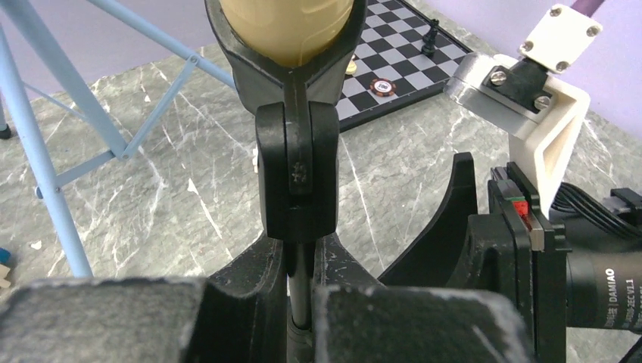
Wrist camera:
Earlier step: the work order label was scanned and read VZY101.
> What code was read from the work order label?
VZY101
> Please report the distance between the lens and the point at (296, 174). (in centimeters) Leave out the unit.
8.0
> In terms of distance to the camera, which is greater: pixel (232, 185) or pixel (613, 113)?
pixel (613, 113)
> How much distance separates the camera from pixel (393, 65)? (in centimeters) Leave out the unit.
54.4
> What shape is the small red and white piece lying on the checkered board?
It is round, like a flat disc.
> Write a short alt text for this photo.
A robot gripper holds a yellowish rounded object above a grey marbled surface, with a checkered board and another robot arm nearby.
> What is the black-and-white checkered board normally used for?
It is normally used for playing board games such as chess or checkers.
